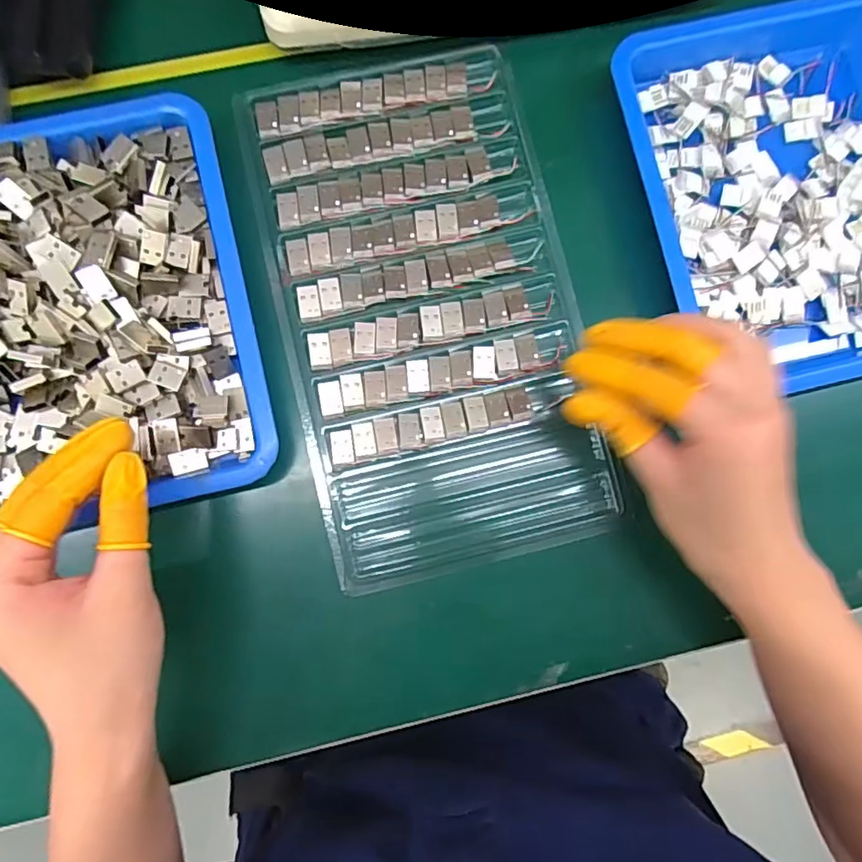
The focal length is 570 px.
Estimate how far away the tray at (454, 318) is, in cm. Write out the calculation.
Edge pixels: (371, 68), (485, 564)
Actual span ≈ 28.9 cm
Span in pixels = √((485 - 371)² + (564 - 68)²) = 509 px
Distance from the camera = focal length × actual span / span in pixels = 570 × 28.9 / 509 = 32.4 cm
